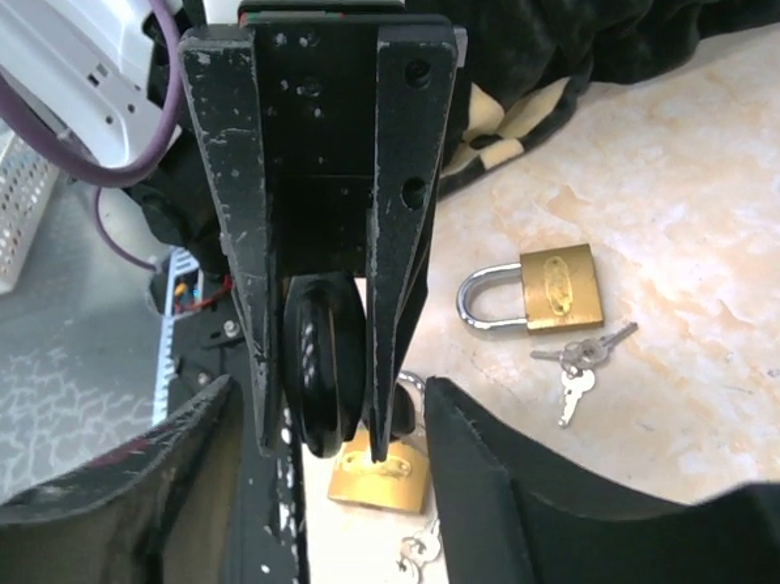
- Lateral offset, tool tip to the key near (578, 384) (cm)? A rough figure will do. Answer in JSON. Count left as positive.
- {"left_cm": -15}
- From the tips of the fingers, how far forward along the approach axis is the key near (578, 384) (cm)? A rough figure will do. Answer in JSON.
- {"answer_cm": 12}
- what's the forward distance to the brass padlock near (554, 272) from the fingertips along the approach axis
Use cm. A rough figure will do. Answer in JSON.
- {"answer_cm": 20}
- Sideways distance, fingertips to the brass padlock near (554, 272) (cm)? A rough figure will do. Answer in JSON. Positive means left.
- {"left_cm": -15}
